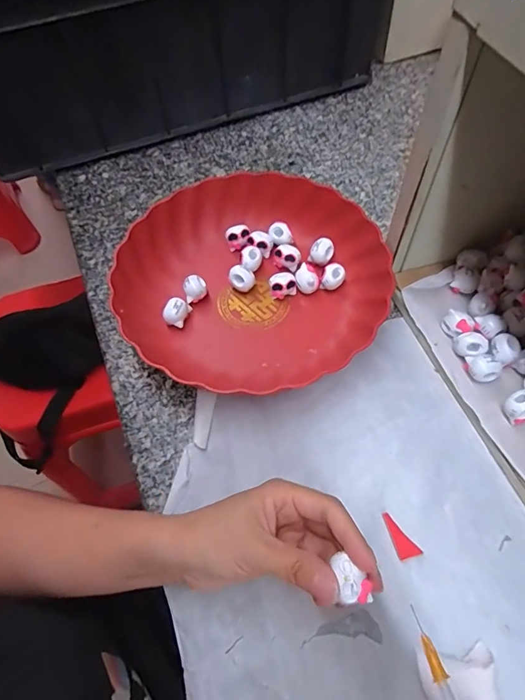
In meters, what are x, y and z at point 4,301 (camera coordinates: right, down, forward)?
(-0.486, -0.089, 0.793)

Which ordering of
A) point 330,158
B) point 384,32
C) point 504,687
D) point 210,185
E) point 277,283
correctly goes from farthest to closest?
point 384,32 > point 330,158 > point 210,185 > point 277,283 > point 504,687

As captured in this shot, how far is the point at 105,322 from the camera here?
0.408 metres

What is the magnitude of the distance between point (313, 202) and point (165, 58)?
267mm

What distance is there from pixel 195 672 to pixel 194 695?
1.3 centimetres

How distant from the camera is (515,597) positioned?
265 mm

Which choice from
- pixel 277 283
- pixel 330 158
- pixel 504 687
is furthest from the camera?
pixel 330 158

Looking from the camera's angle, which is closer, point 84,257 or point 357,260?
point 357,260

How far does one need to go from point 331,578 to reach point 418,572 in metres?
0.111

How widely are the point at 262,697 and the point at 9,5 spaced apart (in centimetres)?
59.7

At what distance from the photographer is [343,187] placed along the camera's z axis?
49.2 centimetres

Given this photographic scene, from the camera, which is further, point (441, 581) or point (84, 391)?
point (84, 391)

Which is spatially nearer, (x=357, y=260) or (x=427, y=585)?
(x=427, y=585)

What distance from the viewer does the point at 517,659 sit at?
9.68 inches

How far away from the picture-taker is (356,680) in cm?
24.5

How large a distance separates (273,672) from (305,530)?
9.6 centimetres

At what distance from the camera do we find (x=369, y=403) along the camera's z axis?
0.341m

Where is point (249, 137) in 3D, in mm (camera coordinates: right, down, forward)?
(-15, -273, 553)

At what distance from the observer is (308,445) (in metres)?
0.323

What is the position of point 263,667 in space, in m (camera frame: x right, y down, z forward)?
(0.001, 0.207, 0.252)

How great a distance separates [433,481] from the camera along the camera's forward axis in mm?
307

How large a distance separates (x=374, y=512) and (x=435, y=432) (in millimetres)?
85

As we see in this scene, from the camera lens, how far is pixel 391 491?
30.4 cm
